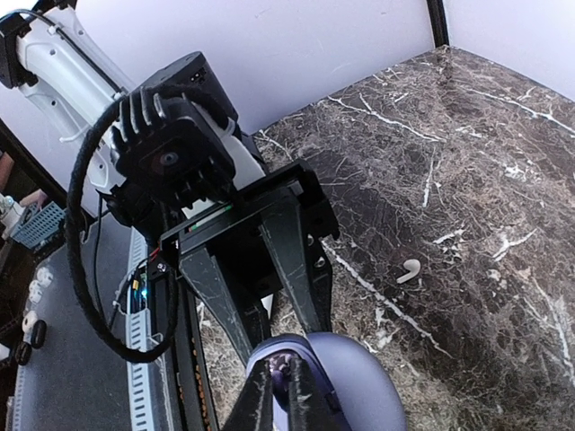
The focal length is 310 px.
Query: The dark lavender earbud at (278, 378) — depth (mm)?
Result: 90 mm
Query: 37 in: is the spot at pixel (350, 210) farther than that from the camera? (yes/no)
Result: no
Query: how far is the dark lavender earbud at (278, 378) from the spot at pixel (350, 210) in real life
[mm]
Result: 325 mm
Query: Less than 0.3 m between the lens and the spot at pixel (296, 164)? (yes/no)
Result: yes
